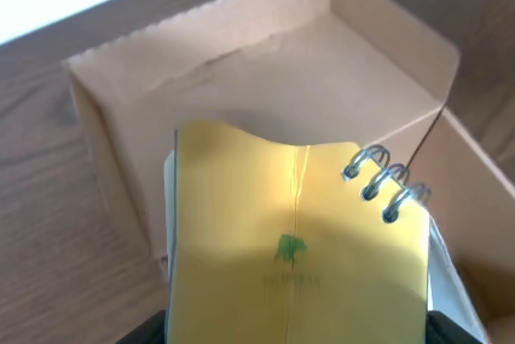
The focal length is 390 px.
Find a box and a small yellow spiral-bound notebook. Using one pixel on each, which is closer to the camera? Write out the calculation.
Box: at (300, 59), depth ≈ 28.4 cm
Small yellow spiral-bound notebook: at (300, 246), depth ≈ 8.6 cm
Depths: 8.6 < 28.4
Answer: small yellow spiral-bound notebook
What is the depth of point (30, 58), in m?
0.369
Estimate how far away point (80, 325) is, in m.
0.283
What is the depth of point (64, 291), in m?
0.291
